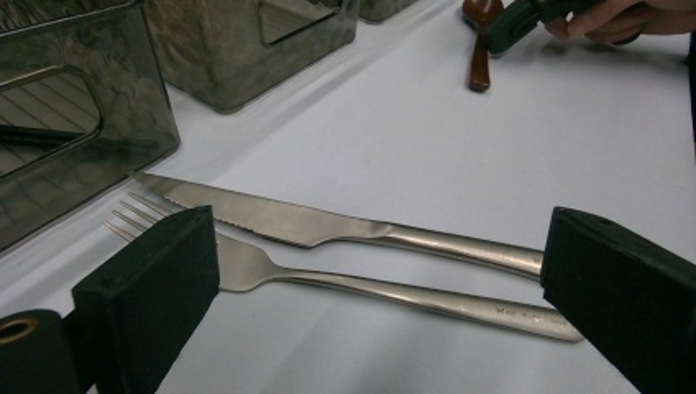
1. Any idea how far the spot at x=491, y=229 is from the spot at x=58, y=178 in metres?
0.20 m
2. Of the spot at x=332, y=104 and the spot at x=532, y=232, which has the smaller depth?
The spot at x=532, y=232
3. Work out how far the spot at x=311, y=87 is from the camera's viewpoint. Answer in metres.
0.25 m
